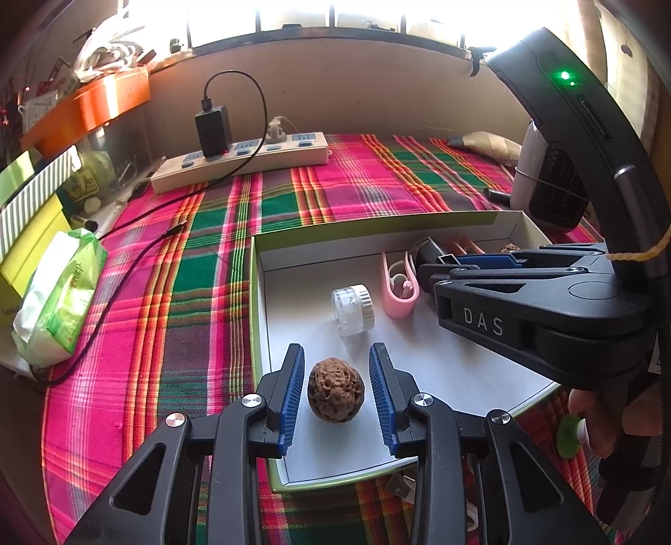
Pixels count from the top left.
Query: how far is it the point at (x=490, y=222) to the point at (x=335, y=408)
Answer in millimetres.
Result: I'd say 197 millimetres.
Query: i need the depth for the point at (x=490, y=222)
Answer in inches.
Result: Approximately 7.7 inches.
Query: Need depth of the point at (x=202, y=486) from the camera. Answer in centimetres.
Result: Somewhere near 9.2 centimetres.
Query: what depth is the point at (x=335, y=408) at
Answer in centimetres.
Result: That's 10.4 centimetres.
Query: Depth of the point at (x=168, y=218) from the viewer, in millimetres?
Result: I'd say 242 millimetres.
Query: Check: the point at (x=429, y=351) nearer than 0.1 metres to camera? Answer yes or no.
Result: no
